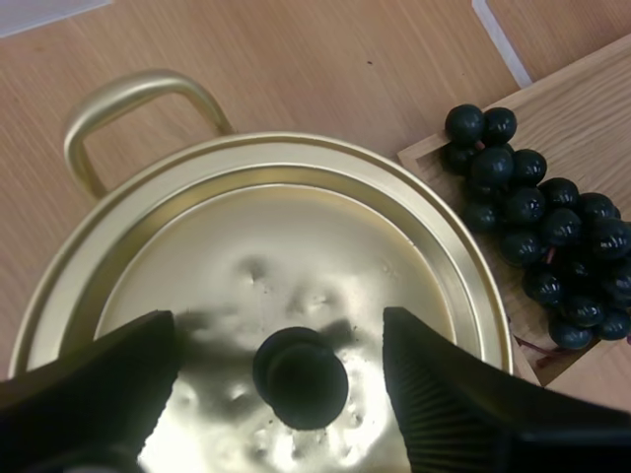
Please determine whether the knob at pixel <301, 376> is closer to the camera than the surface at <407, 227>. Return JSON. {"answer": true}
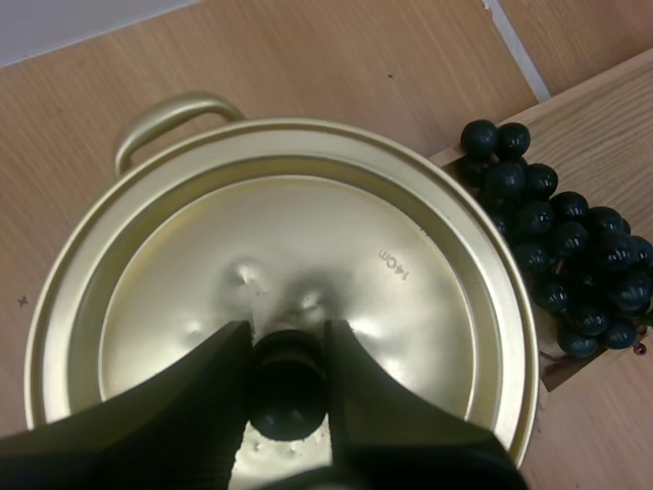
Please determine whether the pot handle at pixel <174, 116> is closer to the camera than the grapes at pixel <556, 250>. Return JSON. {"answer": true}
